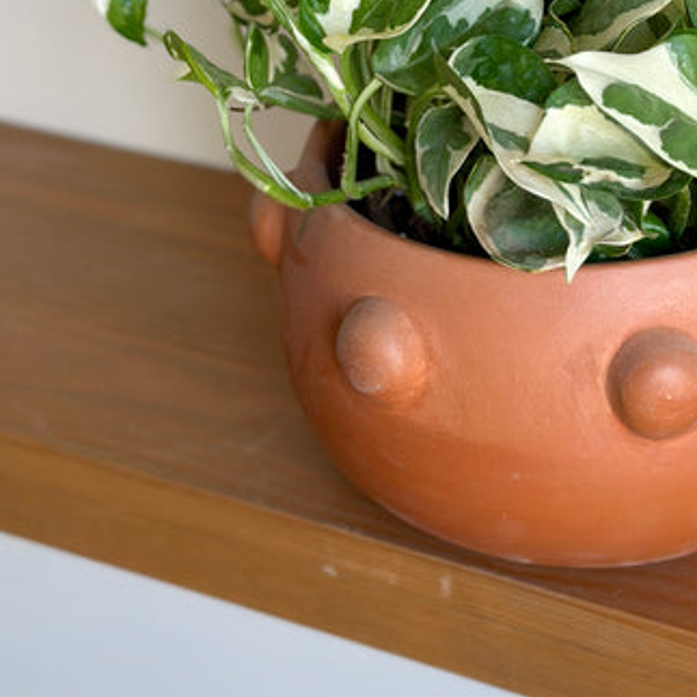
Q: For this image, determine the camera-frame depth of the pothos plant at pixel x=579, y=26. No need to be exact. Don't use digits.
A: Twenty-eight inches.
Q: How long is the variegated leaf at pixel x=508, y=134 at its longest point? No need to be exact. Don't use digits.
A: Three inches.
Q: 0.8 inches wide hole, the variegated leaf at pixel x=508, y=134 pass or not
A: No.
